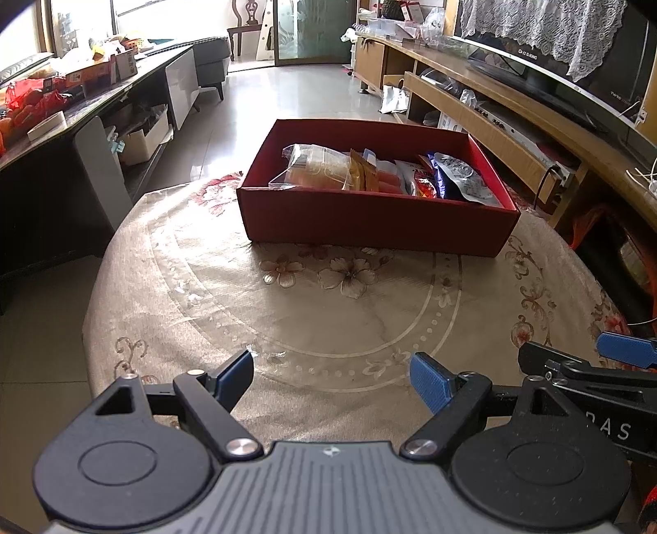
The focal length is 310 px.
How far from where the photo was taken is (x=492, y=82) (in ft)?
1.79

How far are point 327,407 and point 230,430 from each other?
6.30 inches

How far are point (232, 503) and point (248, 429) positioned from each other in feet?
0.58

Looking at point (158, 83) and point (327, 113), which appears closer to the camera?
point (158, 83)

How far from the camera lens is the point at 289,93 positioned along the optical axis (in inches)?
58.06

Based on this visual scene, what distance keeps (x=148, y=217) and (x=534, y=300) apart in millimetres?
470

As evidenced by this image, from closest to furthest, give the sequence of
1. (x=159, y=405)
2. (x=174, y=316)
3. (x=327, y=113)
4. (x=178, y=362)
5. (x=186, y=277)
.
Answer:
(x=159, y=405) → (x=178, y=362) → (x=174, y=316) → (x=186, y=277) → (x=327, y=113)

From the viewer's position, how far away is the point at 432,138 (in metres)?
0.37

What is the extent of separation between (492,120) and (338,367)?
24.76 inches

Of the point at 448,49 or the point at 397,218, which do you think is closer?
the point at 397,218

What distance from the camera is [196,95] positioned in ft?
3.90

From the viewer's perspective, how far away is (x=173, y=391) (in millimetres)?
86

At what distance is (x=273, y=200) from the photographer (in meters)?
0.27

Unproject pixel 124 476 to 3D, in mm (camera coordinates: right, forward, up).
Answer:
(-42, 41, -38)

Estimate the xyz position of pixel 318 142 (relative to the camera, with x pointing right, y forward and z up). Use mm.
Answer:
(-18, 386, 196)

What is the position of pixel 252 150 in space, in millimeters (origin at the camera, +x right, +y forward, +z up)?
(-286, 996, 484)

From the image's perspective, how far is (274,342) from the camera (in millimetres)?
246

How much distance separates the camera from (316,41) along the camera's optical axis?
6.628ft

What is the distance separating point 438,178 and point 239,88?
186.3cm

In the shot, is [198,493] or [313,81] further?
[313,81]

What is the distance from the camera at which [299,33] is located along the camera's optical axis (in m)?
1.92

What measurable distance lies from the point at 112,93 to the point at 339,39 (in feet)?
7.99

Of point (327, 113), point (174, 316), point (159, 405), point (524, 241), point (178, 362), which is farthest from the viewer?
point (327, 113)
